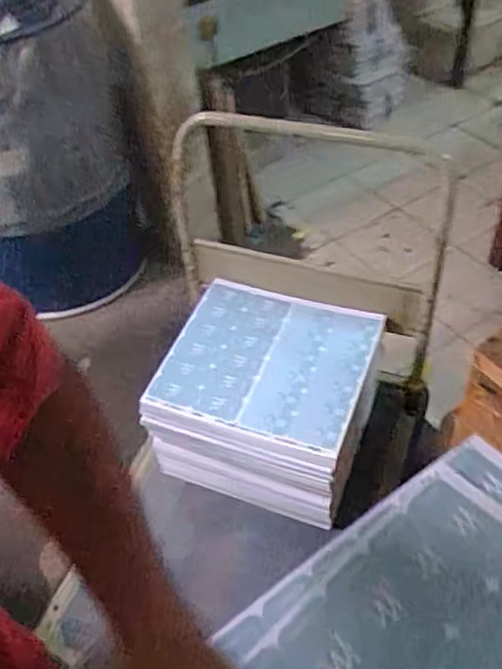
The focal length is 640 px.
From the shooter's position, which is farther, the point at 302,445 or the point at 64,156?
the point at 64,156

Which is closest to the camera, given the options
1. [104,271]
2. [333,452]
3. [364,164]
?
[333,452]

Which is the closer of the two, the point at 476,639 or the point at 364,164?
the point at 476,639

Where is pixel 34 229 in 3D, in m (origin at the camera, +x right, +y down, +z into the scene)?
(-0.660, -0.322, 1.940)

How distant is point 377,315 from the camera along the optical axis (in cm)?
135.6

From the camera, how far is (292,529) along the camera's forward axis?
1361mm

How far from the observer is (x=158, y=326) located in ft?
7.198

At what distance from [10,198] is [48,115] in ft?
0.941

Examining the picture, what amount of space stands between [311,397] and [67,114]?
1143 mm

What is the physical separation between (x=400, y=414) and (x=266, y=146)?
1622 mm

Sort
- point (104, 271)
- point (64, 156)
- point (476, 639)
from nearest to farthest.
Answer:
point (476, 639), point (64, 156), point (104, 271)

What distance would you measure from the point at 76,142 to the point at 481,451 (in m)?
1.561

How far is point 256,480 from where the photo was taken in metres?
1.323

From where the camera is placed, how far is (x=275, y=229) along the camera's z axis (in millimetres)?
2521

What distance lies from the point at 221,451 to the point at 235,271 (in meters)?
0.420

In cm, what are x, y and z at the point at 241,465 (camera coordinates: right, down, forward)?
(-1.9, 26.4, 129.6)

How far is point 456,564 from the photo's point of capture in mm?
560

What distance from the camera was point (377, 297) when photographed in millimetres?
1338

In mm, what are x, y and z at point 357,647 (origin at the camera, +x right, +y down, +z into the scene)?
(86, 250, 518)

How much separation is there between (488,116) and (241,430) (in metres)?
2.044

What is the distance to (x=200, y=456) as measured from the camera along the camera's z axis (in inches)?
52.58

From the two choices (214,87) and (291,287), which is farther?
(214,87)

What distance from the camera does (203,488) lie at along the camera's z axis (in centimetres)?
141.9
